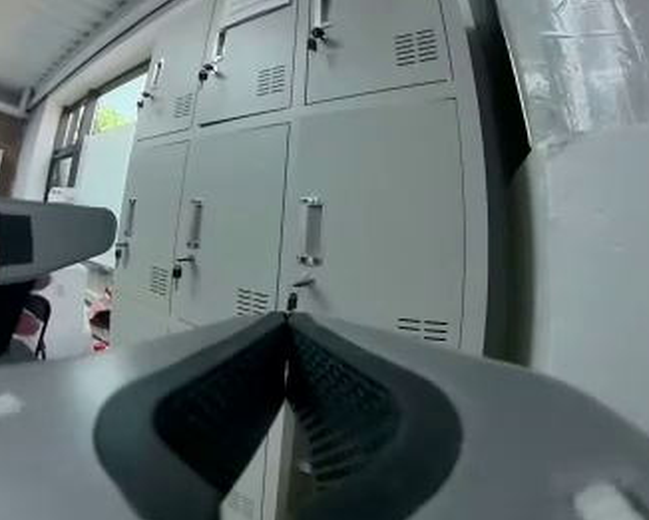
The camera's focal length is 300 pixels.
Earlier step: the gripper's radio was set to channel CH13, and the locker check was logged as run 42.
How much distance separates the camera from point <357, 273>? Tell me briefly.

About 450 mm from the camera.

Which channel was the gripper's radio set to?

The gripper's radio was set to channel CH13.

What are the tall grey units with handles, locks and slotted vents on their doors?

They are metal storage lockers.

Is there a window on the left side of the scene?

Yes, there is a window on the left side.

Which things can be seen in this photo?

Lockers, door handles, keys, a window, gripper jaws

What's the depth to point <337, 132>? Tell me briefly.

Approximately 457 mm.

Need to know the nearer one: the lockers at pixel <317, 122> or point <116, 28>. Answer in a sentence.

The lockers at pixel <317, 122> are closer to the camera.

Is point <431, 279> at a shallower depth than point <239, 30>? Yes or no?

Yes

